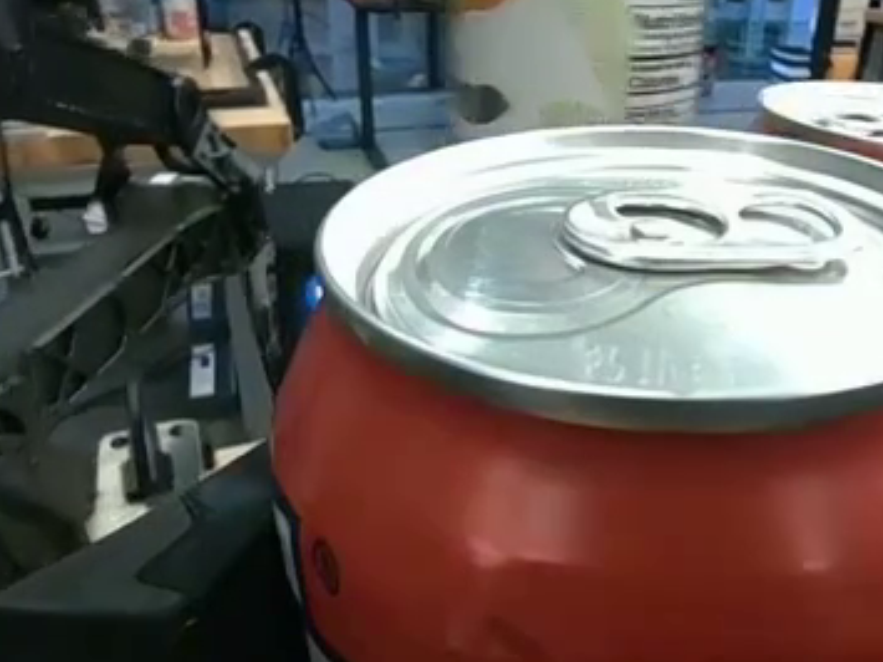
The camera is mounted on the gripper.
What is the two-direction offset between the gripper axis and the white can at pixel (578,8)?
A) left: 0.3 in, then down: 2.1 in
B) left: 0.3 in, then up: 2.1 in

B

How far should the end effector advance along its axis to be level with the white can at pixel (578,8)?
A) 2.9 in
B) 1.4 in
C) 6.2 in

A

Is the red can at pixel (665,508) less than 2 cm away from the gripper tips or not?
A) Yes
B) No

B

